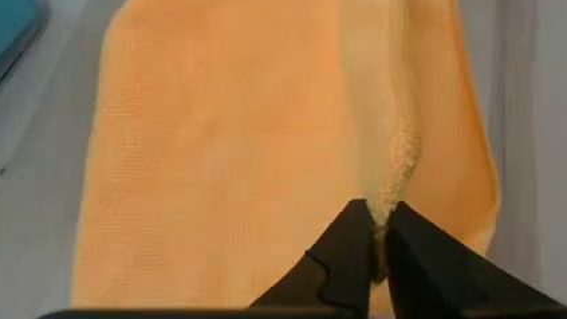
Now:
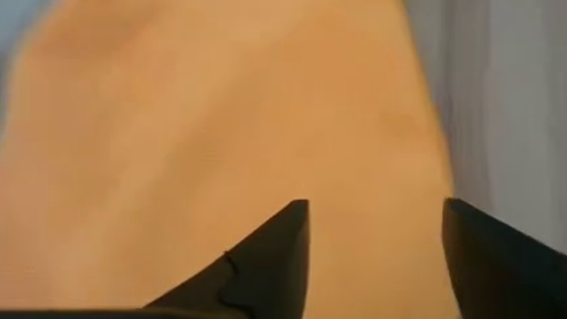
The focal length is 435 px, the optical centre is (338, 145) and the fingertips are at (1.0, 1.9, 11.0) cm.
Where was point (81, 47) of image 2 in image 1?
[160, 22]
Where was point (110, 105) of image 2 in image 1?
[193, 80]
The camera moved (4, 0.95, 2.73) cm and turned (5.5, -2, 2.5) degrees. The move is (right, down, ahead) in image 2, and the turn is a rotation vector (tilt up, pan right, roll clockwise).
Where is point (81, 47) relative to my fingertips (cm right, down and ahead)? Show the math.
Match in image 1: (160, 22)
Lens distortion: small
Without the rotation = (160, 22) rotated by (-5.5, 2, -2.5) degrees = (177, 75)
Parallax in x = 177 - 81 = 96 px
Pixels from centre = 177 - 338 = -161 px
Depth = (focal length · move right - pixels from centre · move ahead) / parallax = (435 · 4 - (-161) · 2.73) / 96 = (1740 - (-439.53)) / 96 = 2179.53 / 96 = 22.7 cm
Right of the camera ≈ -13.6 cm
Down from the camera ≈ -5.2 cm
Offset = (right, down, depth) - fingertips = (-13.6, -5.2, 22.7) - (1.0, 1.9, 11.0) = (-14.6, -7.1, 11.7) cm
Between the fingers? no
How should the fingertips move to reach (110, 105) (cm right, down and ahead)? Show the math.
Match in image 1: (193, 80)
Lens distortion: small
Without the rotation = (193, 80) rotated by (-5.5, 2, -2.5) degrees = (209, 129)
Parallax in x = 209 - 110 = 99 px
Pixels from centre = 209 - 338 = -129 px
Depth = (focal length · move right - pixels from centre · move ahead) / parallax = (435 · 4 - (-129) · 2.73) / 99 = (1740 - (-352.17)) / 99 = 2092.17 / 99 = 21.1 cm
Right of the camera = (x - centre x) · depth / focal length = (110 - 338) · 21.1 / 435 = -11.1 cm
Down from the camera = (y - centre y) · depth / focal length = (105 - 145) · 21.1 / 435 = -1.9 cm
Offset = (right, down, depth) - fingertips = (-11.1, -1.9, 21.1) - (1.0, 1.9, 11.0) = (-12.1, -3.8, 10.1) cm
Between the fingers? no
